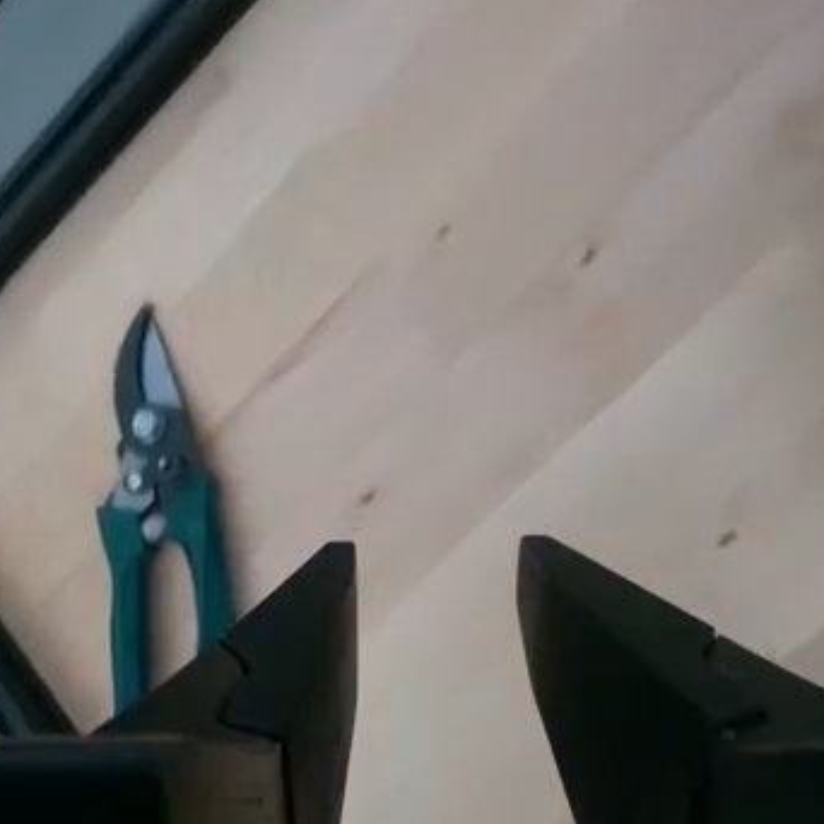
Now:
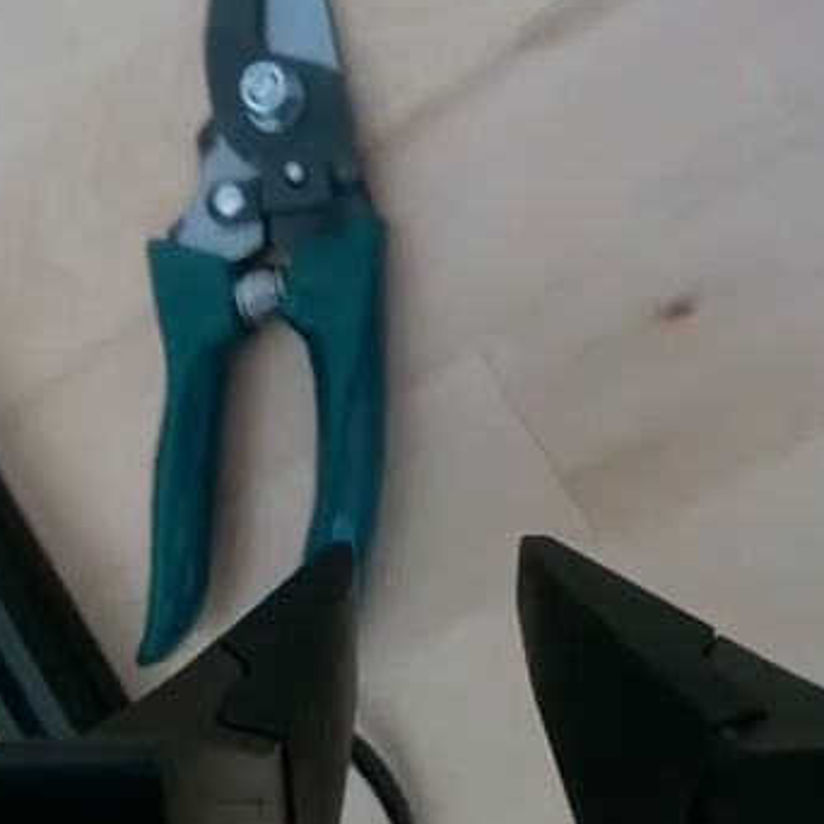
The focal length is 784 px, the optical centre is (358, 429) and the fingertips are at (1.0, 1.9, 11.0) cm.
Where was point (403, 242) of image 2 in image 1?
[227, 486]
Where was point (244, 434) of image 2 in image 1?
[158, 606]
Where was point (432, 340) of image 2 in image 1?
[249, 536]
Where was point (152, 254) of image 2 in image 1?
[98, 514]
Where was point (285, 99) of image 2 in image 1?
[155, 427]
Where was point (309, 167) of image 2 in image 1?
[170, 458]
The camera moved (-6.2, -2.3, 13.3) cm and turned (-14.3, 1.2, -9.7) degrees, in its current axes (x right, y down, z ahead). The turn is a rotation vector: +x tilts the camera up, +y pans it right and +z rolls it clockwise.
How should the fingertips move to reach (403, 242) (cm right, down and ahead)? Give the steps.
Same point in image 1: (227, 486)
Lens distortion: small
Without the rotation = (227, 486) rotated by (14.3, -1.2, 9.7) degrees = (217, 264)
Disparity in x = 217 - 403 = -186 px
Pixels from centre = 217 - 358 = -141 px
Depth = (focal length * move right - pixels from centre * move ahead) / disparity = (784 * (-6.2) - (-141) * 13.3) / (-186) = (-4860.8 - (-1875.3)) / (-186) = -2985.5 / (-186) = 16.1 cm
Right of the camera = (x - centre x) * depth / focal length = (403 - 358) * 16.1 / 784 = 0.9 cm
Down from the camera = (y - centre y) * depth / focal length = (242 - 429) * 16.1 / 784 = -3.8 cm
Offset = (right, down, depth) - fingertips = (0.9, -3.8, 16.1) - (1.0, 1.9, 11.0) = (-0.1, -5.7, 5.1) cm
Between the fingers? no
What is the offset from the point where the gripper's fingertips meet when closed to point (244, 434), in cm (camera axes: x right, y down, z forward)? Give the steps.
Same point in image 1: (158, 606)
Lens distortion: small
Without the rotation = (158, 606) rotated by (14.3, -1.2, 9.7) degrees = (134, 372)
Disparity in x = 134 - 244 = -110 px
Pixels from centre = 134 - 358 = -224 px
Depth = (focal length * move right - pixels from centre * move ahead) / disparity = (784 * (-6.2) - (-224) * 13.3) / (-110) = (-4860.8 - (-2979.2)) / (-110) = -1881.6 / (-110) = 17.1 cm
Right of the camera = (x - centre x) * depth / focal length = (244 - 358) * 17.1 / 784 = -2.5 cm
Down from the camera = (y - centre y) * depth / focal length = (434 - 429) * 17.1 / 784 = 0.1 cm
Offset = (right, down, depth) - fingertips = (-2.5, 0.1, 17.1) - (1.0, 1.9, 11.0) = (-3.5, -1.8, 6.1) cm
Between the fingers? no
